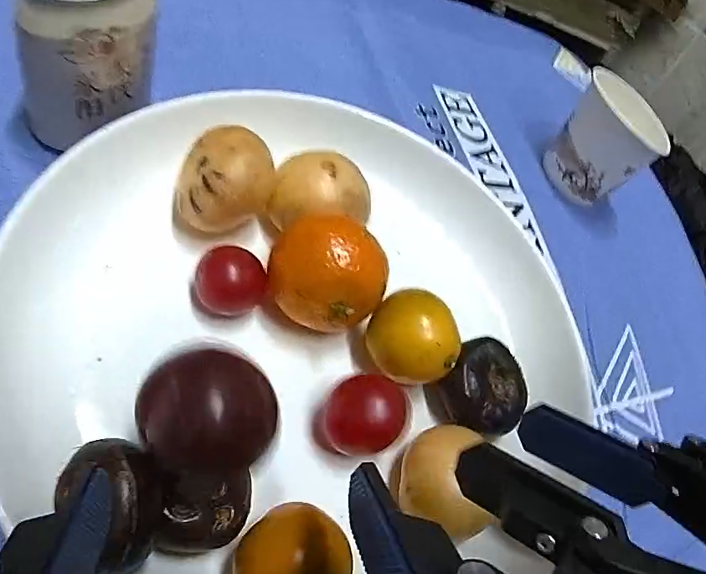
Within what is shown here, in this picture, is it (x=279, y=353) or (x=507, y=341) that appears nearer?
(x=279, y=353)

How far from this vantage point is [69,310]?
175mm

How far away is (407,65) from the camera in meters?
0.36

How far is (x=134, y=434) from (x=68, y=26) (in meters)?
0.16

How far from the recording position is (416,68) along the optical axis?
0.36 m

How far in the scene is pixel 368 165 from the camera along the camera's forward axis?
0.26 m

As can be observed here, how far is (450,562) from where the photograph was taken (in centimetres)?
8.4

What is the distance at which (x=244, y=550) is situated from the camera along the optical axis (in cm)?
13.6

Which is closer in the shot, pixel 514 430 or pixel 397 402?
pixel 397 402

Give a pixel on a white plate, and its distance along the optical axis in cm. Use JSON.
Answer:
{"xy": [62, 309], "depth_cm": 17.3}

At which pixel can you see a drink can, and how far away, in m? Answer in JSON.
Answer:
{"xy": [87, 49], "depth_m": 0.174}

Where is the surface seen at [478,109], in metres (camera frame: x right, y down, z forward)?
(0.100, -0.134, 0.369)

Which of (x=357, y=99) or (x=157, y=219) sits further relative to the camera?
(x=357, y=99)

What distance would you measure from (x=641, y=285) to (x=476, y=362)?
0.737 ft

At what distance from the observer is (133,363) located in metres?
0.18

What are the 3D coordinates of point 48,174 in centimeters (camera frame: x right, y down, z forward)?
(-11.6, -4.7, 17.3)

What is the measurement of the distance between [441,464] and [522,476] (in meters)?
0.05

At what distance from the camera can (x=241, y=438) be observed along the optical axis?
13.1 cm

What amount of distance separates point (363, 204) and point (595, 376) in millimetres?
177

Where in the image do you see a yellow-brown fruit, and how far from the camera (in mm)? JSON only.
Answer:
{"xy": [292, 561], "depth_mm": 134}

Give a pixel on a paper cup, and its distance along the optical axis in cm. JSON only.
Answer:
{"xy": [610, 137], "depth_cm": 30.6}

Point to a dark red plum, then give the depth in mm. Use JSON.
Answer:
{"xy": [206, 410], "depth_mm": 126}
